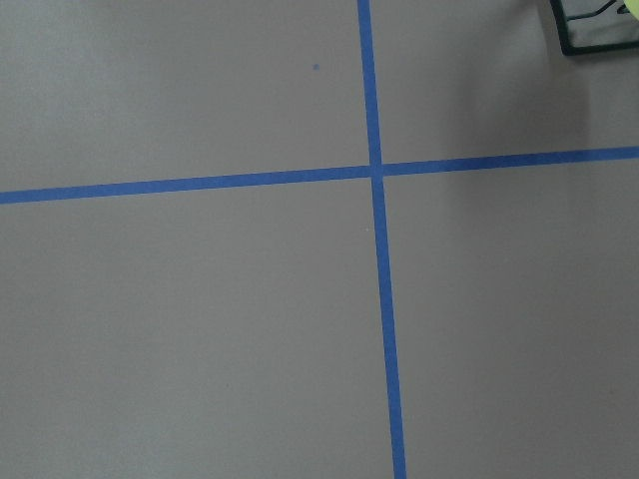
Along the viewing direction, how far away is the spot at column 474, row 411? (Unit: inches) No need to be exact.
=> ~15 inches
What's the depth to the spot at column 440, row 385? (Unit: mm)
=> ~381 millimetres
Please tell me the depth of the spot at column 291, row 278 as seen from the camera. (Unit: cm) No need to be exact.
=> ~39 centimetres
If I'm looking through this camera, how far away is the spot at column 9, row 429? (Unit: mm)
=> ~386 millimetres
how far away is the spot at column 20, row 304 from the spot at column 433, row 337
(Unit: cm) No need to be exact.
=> ~35 centimetres
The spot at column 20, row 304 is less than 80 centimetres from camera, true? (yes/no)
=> yes
